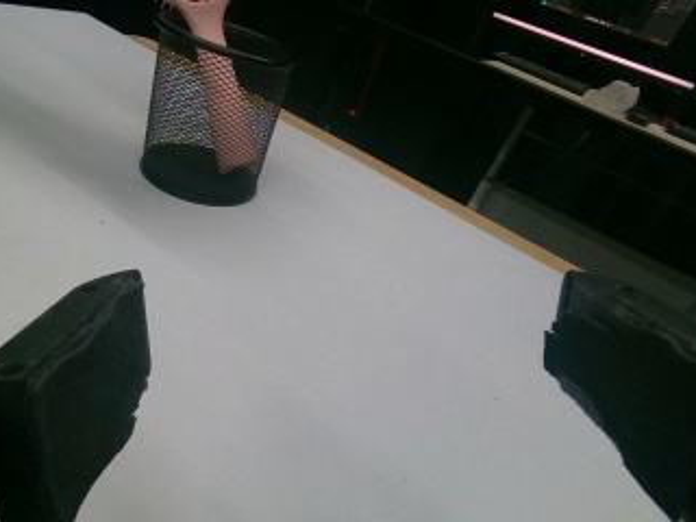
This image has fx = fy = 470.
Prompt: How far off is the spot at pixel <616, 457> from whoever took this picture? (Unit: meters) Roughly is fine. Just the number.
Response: 0.24

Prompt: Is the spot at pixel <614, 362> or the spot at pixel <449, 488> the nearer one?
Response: spot at pixel <614, 362>

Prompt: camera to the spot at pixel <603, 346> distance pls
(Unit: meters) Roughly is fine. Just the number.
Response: 0.08

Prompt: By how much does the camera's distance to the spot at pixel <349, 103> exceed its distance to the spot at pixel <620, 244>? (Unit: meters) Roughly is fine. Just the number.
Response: 0.27

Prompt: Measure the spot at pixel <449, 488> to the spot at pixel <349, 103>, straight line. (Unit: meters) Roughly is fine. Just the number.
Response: 1.82

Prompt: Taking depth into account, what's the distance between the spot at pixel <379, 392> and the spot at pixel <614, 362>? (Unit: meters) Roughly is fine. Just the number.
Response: 0.16

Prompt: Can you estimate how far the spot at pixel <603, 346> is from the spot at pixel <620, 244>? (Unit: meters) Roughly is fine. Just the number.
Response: 1.74

